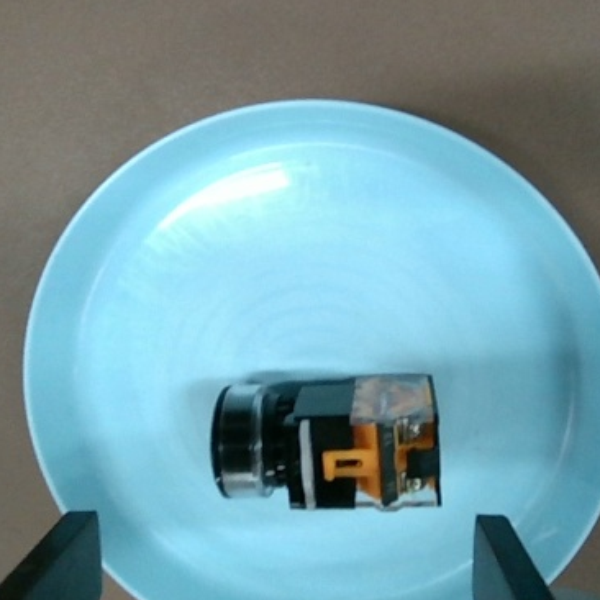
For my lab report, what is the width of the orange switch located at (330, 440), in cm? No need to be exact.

Maybe 4 centimeters.

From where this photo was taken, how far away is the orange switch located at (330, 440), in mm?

178 millimeters or so.

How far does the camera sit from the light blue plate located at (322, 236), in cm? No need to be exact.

Roughly 20 centimeters.

